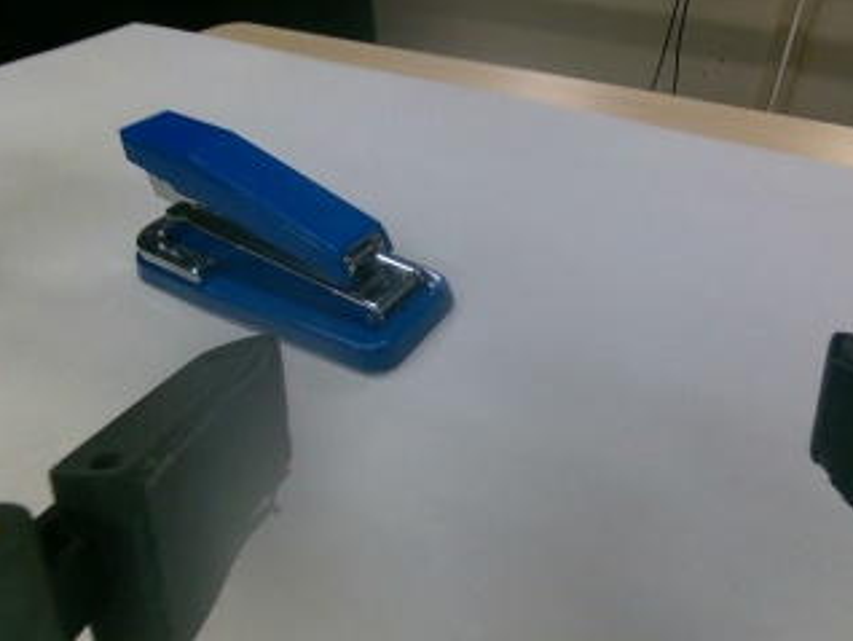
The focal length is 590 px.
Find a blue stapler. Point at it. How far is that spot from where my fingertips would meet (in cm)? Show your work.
Where the fingertips would meet: pixel (544, 352), depth: about 11.2 cm
Blue stapler: pixel (264, 248), depth: about 21.4 cm
Ahead = object depth - fingertip depth = 21.4 - 11.2 = 10.2 cm
Right of the fingertips: about -9.5 cm
Down from the fingertips: about -3.2 cm
Total distance = sqrt(ahead^2 + right^2 + down^2) = sqrt(10.2^2 + (-9.5)^2 + (-3.2)^2) = 14.3 cm
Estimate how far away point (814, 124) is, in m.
0.38
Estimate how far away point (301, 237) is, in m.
0.19
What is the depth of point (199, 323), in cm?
22.0
